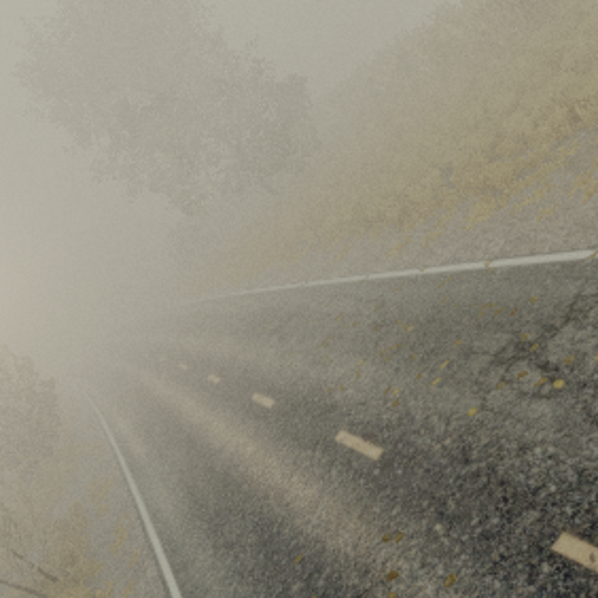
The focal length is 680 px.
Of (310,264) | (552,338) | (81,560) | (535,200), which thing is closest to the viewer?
(552,338)

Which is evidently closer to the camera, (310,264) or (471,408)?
(471,408)

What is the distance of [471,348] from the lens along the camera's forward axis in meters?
9.22

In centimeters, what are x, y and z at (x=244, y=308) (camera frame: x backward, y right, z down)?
(-2304, -182, 36)

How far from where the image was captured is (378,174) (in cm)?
2106

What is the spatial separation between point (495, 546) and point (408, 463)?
2181 millimetres

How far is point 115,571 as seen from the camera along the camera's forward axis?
1485 cm

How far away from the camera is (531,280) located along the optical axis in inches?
372

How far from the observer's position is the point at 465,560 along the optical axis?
20.9 feet

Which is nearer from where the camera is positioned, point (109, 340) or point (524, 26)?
point (524, 26)

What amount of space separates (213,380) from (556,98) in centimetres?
1113

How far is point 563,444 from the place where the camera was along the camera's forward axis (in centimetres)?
650

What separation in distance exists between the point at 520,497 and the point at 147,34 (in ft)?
97.4

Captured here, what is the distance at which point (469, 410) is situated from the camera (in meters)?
8.11

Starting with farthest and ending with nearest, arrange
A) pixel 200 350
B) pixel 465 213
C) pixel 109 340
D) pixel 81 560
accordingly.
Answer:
pixel 109 340
pixel 200 350
pixel 81 560
pixel 465 213

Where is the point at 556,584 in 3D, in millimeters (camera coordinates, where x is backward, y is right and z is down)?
(-5380, 2085, 2309)

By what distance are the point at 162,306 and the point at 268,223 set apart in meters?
13.9

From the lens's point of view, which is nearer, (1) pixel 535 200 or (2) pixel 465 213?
(1) pixel 535 200

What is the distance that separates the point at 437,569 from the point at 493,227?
7250 millimetres

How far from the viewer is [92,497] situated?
21.5 metres

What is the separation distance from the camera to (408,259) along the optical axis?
14476mm

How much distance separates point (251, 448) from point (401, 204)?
23.5ft

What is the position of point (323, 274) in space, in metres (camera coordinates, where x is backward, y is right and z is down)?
(-18.98, 0.69, -0.65)
